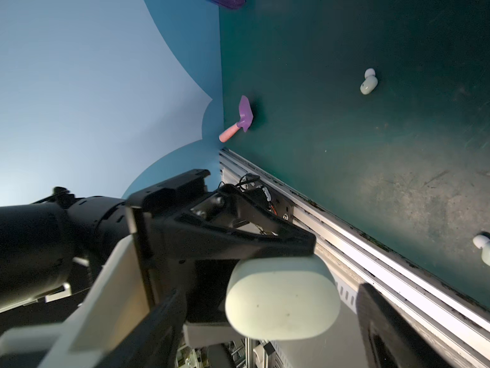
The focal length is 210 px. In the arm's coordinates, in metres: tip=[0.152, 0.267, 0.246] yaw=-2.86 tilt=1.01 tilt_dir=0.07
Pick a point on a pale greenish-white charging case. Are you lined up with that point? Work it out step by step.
Pale greenish-white charging case: at (281, 296)
Where the gripper would land if lowered straight down: (298, 287)
Gap right in the picture ≈ -0.005 m
Gap up in the picture ≈ -0.005 m
Picture right, in the arm's axes = (cos(yaw), sin(yaw)) = (cos(-2.86), sin(-2.86)) = (-0.961, -0.278)
Picture up, in the arm's axes = (-sin(yaw), cos(yaw)) = (0.278, -0.961)
Move = gap right × picture right + gap up × picture up = -0.005 × (-0.961, -0.278) + (-0.005) × (0.278, -0.961) = (0.003, 0.006) m
Target = tip + move = (0.152, 0.267) + (0.003, 0.006) = (0.155, 0.273) m
Length of the move = √(0.003² + 0.006²) = 0.007 m
Lined up (within 0.02 m)? 0.007 < 0.02, so yes
